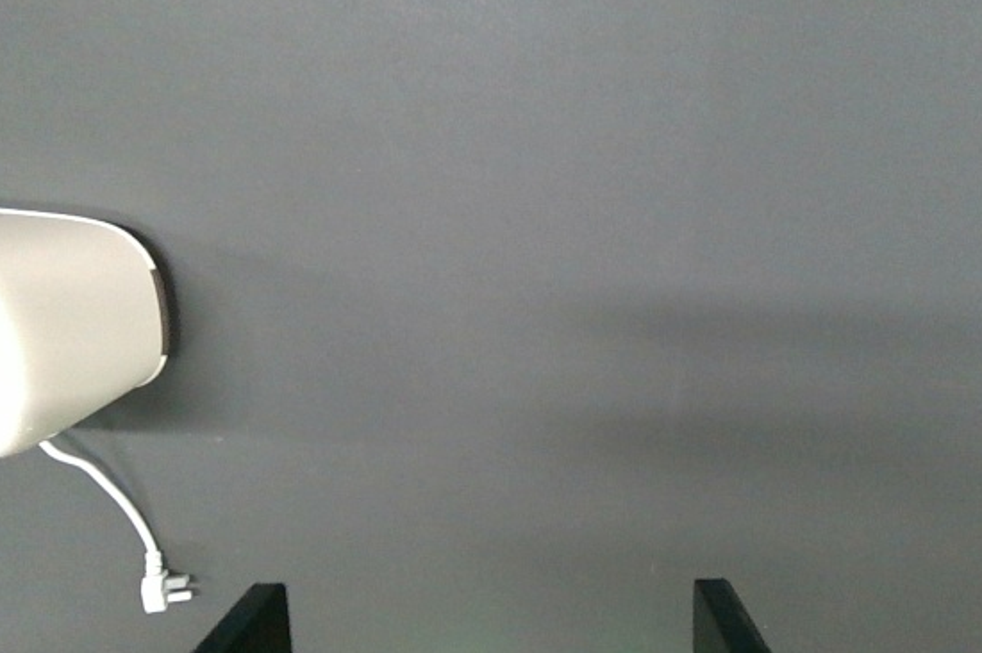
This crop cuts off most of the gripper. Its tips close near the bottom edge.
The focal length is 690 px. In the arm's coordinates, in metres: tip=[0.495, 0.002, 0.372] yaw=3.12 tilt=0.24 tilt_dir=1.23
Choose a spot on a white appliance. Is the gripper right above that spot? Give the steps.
White appliance: at (50, 329)
Spot straight below the gripper: (561, 289)
Gap right in the image ~ -0.307 m
Gap up in the image ~ 0.004 m
Image right, in the arm's axes = (cos(yaw), sin(yaw)) = (cos(3.12), sin(3.12)) = (-1.000, 0.022)
Image up, in the arm's axes = (-sin(yaw), cos(yaw)) = (-0.022, -1.000)
Move = gap right * image right + gap up * image up = -0.307 * (-1.000, 0.022) + 0.004 * (-0.022, -1.000) = (0.307, -0.011) m
Goal = tip + move = (0.495, 0.002) + (0.307, -0.011) = (0.802, -0.009) m
Distance to move = sqrt(0.307**2 + (-0.011)**2) = 0.307 m
Lined up (within 0.02 m)? 0.307 >= 0.02, so no
